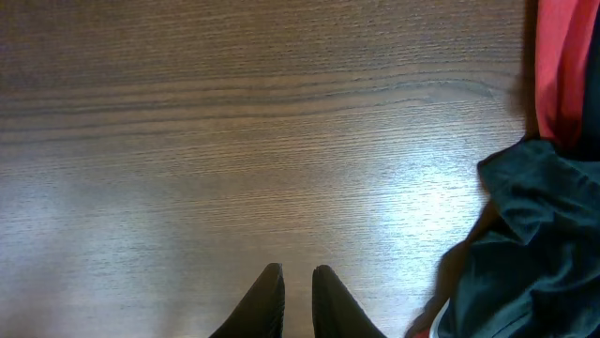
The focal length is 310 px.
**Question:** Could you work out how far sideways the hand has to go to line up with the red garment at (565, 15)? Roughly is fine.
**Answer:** Compared with the fingertips, the red garment at (565, 15) sits off to the side by 16cm to the right.

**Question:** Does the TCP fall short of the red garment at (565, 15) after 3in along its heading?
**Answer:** Yes.

